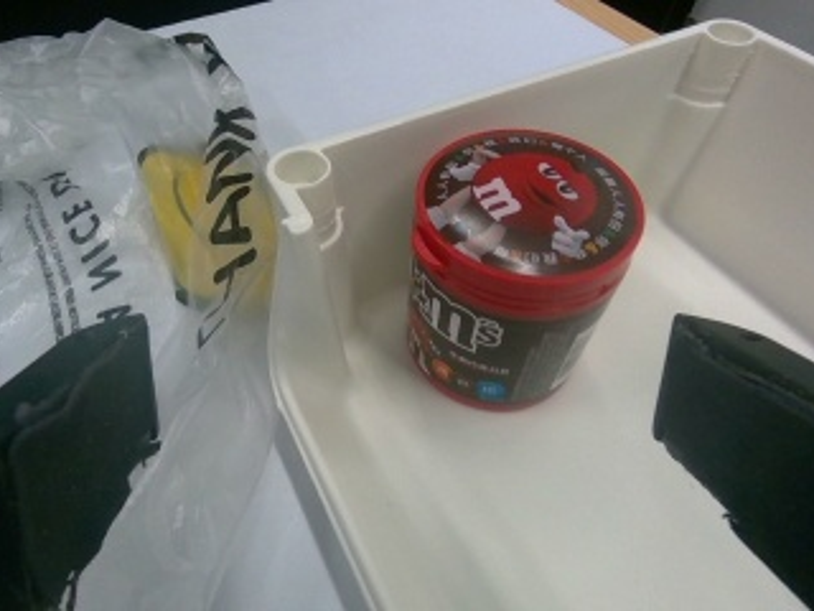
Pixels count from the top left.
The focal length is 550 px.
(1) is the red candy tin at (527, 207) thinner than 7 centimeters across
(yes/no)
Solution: yes
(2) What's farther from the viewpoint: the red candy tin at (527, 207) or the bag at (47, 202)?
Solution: bag
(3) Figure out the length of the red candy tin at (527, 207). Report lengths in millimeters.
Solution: 89
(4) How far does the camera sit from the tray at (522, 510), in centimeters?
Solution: 18
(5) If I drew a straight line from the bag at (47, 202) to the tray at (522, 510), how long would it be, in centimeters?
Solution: 24
